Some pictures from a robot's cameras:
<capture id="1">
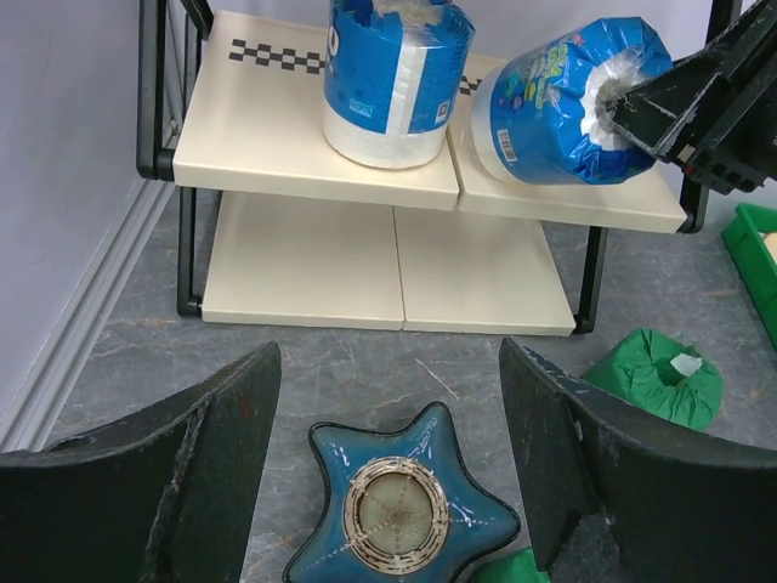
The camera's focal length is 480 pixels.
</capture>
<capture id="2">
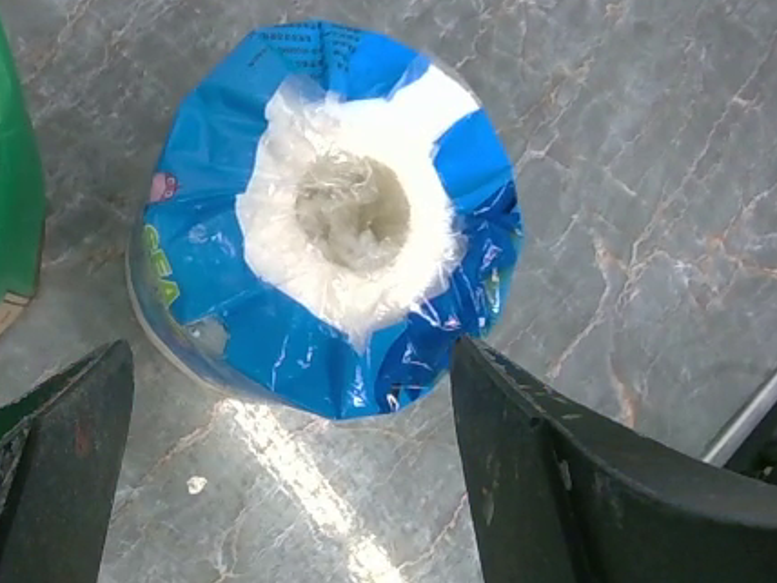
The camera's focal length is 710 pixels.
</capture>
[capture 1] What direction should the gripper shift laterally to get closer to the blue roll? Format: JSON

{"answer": "right"}

